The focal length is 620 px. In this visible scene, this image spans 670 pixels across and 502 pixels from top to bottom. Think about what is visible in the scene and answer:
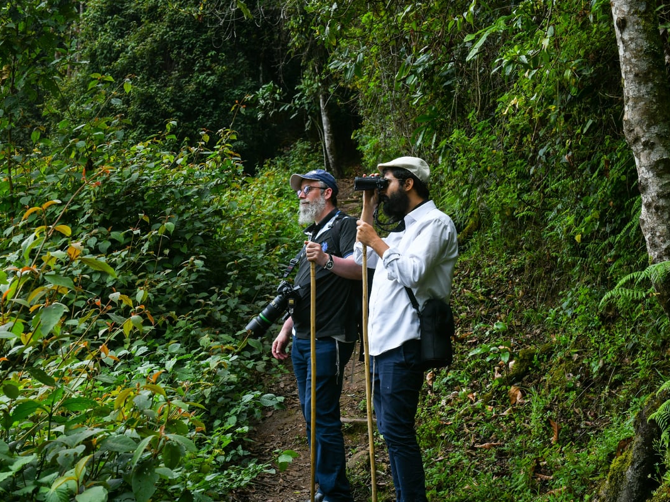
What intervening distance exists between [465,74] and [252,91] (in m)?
13.1

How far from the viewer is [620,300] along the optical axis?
400 cm

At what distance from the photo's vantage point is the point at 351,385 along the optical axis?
6.77 m

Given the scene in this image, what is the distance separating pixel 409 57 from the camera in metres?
6.50

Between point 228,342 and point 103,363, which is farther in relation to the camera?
point 228,342

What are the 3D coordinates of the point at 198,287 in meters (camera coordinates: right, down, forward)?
(-1.67, 0.44, 7.53)

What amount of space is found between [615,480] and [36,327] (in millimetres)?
3122

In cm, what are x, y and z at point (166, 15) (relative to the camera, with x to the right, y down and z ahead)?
(-528, -737, 1919)

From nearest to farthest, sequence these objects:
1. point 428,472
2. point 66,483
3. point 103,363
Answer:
1. point 66,483
2. point 428,472
3. point 103,363

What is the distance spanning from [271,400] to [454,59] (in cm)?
439

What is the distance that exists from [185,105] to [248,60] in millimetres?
2800

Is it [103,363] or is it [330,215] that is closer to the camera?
[330,215]

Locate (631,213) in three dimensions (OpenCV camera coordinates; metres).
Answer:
(2.26, -0.29, 4.78)

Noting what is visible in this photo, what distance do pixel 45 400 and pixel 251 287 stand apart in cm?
524

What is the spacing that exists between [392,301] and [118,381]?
1868mm

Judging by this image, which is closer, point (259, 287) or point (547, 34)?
point (547, 34)

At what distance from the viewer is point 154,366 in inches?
193

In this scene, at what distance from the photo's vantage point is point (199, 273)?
7.13 m

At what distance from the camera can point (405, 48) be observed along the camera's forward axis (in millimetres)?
7845

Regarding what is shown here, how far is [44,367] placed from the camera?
3.62m

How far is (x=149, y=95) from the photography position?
1874 centimetres

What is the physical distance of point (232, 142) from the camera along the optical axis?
19160 millimetres

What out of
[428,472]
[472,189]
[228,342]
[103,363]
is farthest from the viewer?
[472,189]
